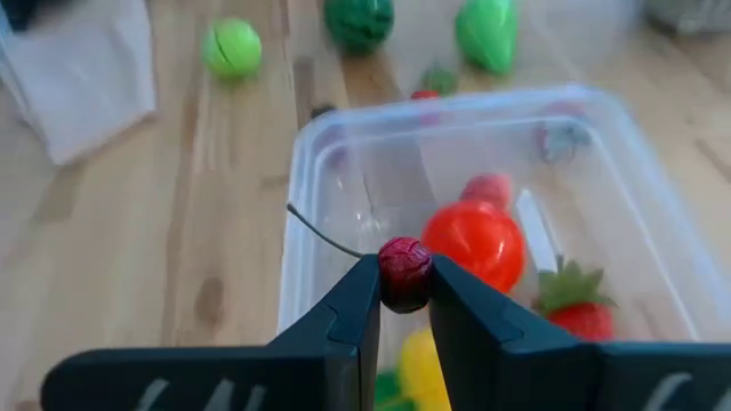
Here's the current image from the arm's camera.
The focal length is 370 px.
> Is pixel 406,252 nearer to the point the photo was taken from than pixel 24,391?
yes
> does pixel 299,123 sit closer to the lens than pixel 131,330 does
no
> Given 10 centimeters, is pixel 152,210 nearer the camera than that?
no
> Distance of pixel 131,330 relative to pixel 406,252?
21.1 centimeters
